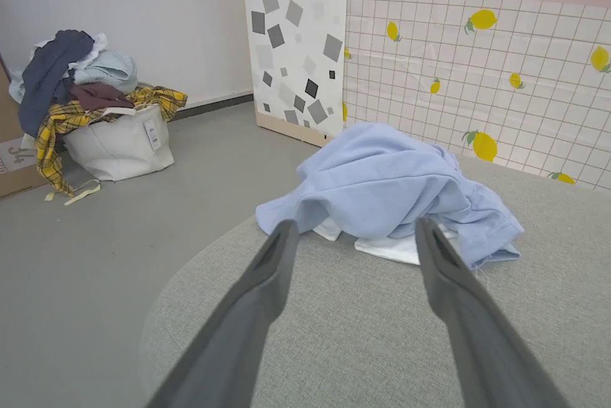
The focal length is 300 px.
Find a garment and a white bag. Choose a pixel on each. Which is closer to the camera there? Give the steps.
Garment: at (383, 183), depth: about 26.9 cm
White bag: at (122, 146), depth: about 101.9 cm
Comparison: 26.9 < 101.9
Closer to the camera: garment
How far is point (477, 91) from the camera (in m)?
0.907
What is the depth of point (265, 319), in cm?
8.0
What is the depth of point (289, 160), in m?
1.283
